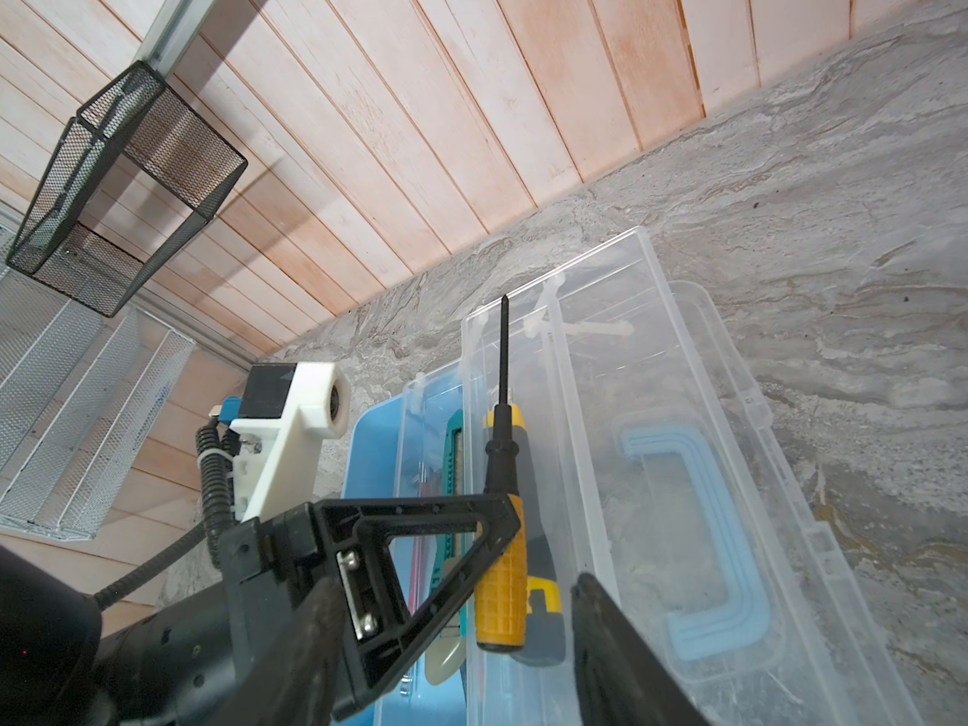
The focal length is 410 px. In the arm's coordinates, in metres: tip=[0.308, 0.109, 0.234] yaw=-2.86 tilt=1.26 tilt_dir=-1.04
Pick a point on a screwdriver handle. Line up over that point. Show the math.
Screwdriver handle: at (500, 596)
Spot straight below the gripper: (691, 680)
Error right in the picture: about -0.029 m
Error up in the picture: about 0.019 m
Picture right, in the arm's axes = (cos(yaw), sin(yaw)) = (cos(-2.86), sin(-2.86)) = (-0.961, -0.278)
Picture up, in the arm's axes = (-sin(yaw), cos(yaw)) = (0.278, -0.961)
Move = error right * picture right + error up * picture up = -0.029 * (-0.961, -0.278) + 0.019 * (0.278, -0.961) = (0.033, -0.010) m
Target = tip + move = (0.308, 0.109) + (0.033, -0.010) = (0.341, 0.099) m
Length of the move = sqrt(0.033^2 + (-0.010)^2) = 0.034 m
Lined up to begin with (within 0.02 m)? 0.034 >= 0.02, so no
